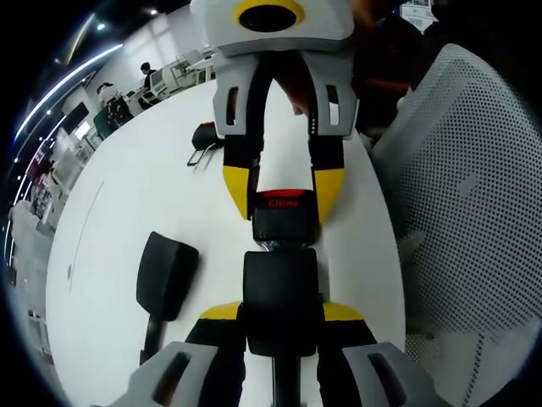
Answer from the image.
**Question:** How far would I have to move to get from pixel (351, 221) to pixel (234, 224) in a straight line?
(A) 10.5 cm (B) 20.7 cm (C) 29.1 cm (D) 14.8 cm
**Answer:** A

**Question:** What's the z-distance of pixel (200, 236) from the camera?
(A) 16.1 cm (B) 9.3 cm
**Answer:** A

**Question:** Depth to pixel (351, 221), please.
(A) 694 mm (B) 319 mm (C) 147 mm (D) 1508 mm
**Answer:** C

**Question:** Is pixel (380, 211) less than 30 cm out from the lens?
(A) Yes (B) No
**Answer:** A

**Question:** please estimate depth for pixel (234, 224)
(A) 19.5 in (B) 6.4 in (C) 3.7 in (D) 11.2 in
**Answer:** B

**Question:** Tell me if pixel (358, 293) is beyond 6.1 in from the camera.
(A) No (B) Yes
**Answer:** A

